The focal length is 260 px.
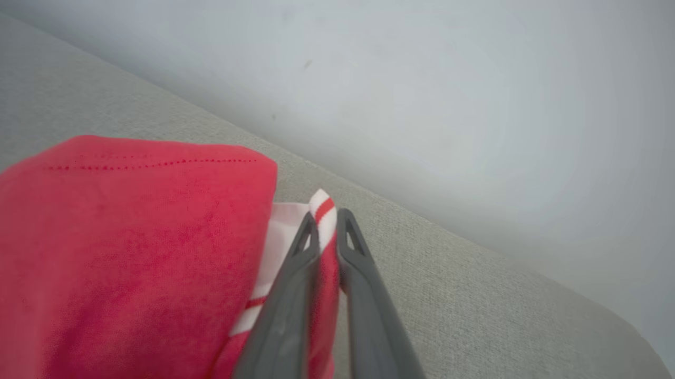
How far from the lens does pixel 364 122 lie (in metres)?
0.32

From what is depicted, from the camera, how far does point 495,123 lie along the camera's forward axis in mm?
266

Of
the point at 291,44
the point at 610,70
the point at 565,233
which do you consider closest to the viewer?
the point at 610,70

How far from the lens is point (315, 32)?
263mm

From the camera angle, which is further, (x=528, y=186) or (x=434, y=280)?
(x=528, y=186)

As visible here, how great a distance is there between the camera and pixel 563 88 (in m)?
0.22

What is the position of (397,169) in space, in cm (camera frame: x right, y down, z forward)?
(7.9, -5.5, 35.1)

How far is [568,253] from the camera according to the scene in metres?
0.35

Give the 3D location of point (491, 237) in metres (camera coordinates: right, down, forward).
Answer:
(0.222, 0.039, 0.376)

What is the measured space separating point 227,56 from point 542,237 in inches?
18.63

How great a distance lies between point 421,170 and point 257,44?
0.813ft

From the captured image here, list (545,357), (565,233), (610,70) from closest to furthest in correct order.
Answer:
1. (545,357)
2. (610,70)
3. (565,233)

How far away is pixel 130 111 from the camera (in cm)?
18.6

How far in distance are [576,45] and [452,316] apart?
238mm

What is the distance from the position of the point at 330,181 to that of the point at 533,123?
215mm

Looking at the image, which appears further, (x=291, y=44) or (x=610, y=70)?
(x=291, y=44)

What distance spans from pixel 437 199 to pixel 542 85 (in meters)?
0.17

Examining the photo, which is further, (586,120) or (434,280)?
(586,120)

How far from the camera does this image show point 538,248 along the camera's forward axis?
0.36 meters

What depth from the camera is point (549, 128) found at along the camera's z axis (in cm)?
25.1

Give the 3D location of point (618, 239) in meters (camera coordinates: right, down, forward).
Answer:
(0.346, 0.036, 0.306)

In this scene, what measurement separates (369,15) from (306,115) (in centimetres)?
13.8

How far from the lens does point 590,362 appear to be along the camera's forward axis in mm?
182
